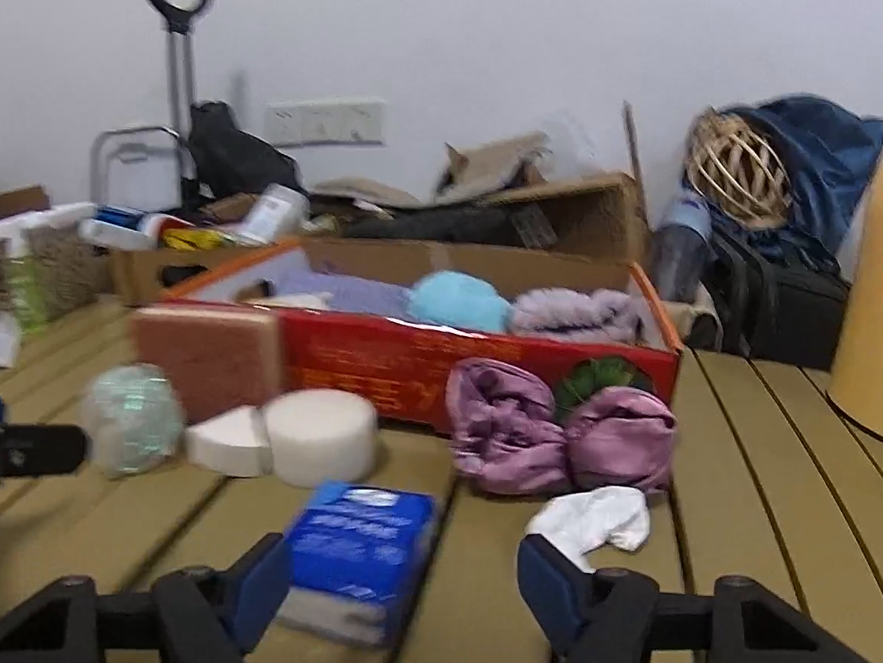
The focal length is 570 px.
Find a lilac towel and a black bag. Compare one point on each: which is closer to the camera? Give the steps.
Lilac towel: pixel (508, 440), depth ~ 27.4 cm
Black bag: pixel (808, 313), depth ~ 58.4 cm
Comparison: 27.4 < 58.4
Answer: lilac towel
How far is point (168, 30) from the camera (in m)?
0.745
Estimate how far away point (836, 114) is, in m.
0.599
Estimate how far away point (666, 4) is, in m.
0.738
